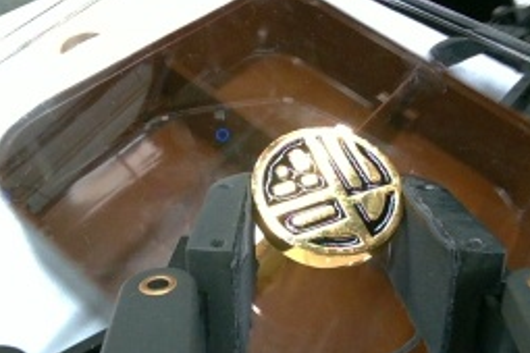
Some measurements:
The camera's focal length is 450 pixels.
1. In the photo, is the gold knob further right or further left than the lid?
right
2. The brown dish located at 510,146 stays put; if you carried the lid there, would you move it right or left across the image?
right
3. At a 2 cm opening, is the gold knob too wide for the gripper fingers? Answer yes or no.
yes
